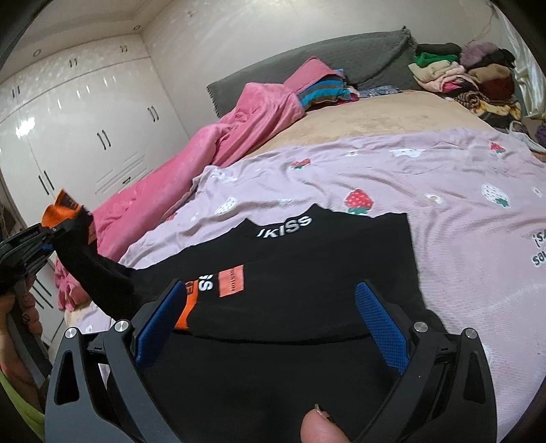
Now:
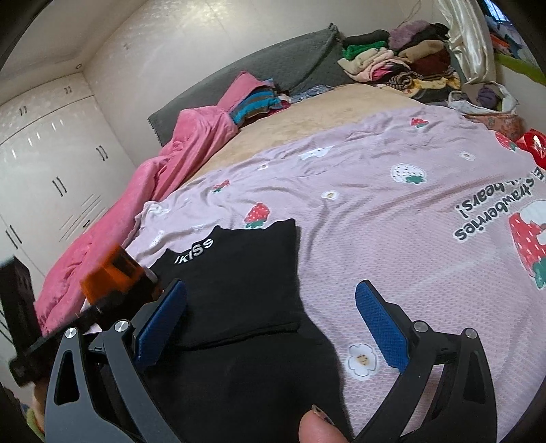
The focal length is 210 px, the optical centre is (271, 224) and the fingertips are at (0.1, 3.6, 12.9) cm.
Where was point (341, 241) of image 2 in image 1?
[451, 245]
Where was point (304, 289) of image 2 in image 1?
[424, 286]
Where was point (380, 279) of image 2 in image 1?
[486, 286]
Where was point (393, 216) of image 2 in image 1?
[490, 231]
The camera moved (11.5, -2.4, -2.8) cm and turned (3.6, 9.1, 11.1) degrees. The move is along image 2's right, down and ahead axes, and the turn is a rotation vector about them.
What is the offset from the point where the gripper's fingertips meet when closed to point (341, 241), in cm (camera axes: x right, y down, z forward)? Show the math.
Match in image 1: (451, 245)
Lens distortion: too large to triangulate
Estimated depth ≈ 26.1 cm
Right of the camera ≈ 9.1 cm
Down from the camera ≈ 2.2 cm
From the fingertips = (right, down, depth) − fingertips = (9.1, 2.2, 26.1) − (0.1, 3.6, 12.9) = (9.0, -1.4, 13.2) cm
Would the fingertips close on that exact spot? no
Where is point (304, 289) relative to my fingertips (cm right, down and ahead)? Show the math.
Match in image 1: (424, 286)
Lens distortion: too large to triangulate
Estimated depth ≈ 23.0 cm
Right of the camera ≈ 3.8 cm
Down from the camera ≈ 7.5 cm
From the fingertips = (right, down, depth) − fingertips = (3.8, 7.5, 23.0) − (0.1, 3.6, 12.9) = (3.7, 3.9, 10.1) cm
Would the fingertips close on that exact spot? no
